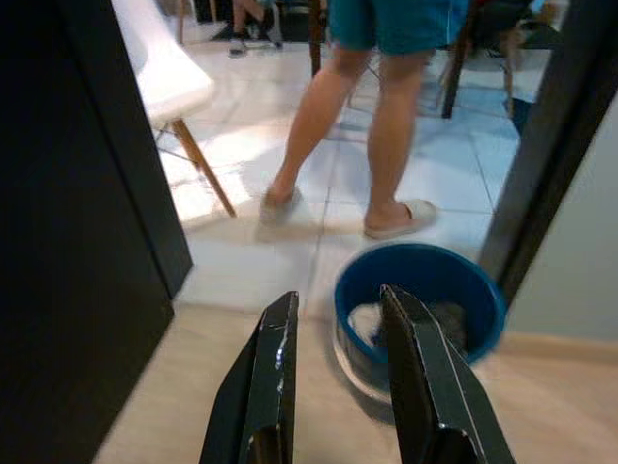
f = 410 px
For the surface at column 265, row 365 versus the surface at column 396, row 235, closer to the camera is the surface at column 265, row 365.
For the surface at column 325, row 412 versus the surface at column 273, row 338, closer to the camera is the surface at column 273, row 338.
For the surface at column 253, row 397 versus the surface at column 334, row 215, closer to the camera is the surface at column 253, row 397.
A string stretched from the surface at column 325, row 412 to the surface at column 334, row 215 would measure 63.4 cm.
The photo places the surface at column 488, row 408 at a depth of 7.1 cm.
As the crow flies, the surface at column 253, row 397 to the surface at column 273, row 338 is 1.6 cm.
